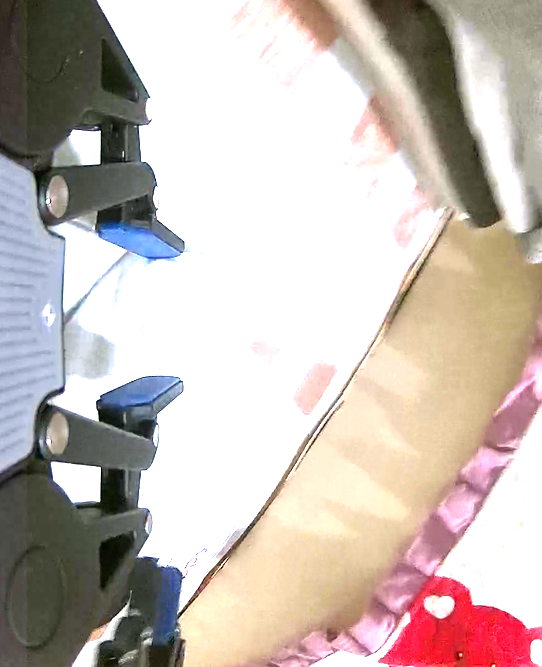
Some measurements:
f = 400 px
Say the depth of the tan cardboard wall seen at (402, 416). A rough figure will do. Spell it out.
Forty-five centimetres.
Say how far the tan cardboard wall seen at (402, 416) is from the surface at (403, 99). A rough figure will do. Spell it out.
Thirty-five centimetres.
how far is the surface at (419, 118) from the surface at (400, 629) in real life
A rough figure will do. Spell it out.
Fifty centimetres.
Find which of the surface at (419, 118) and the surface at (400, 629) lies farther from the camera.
The surface at (400, 629).
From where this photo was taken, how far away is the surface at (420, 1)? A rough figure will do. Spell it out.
Thirteen centimetres.
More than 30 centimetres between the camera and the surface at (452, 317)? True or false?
True.
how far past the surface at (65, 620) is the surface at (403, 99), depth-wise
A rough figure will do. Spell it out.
Sixteen centimetres.
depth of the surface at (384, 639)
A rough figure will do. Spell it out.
Thirty-five centimetres.
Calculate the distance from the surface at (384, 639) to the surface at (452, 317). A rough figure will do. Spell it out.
Thirty-nine centimetres.
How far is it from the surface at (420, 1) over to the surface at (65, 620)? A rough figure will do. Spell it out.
Twenty-four centimetres.
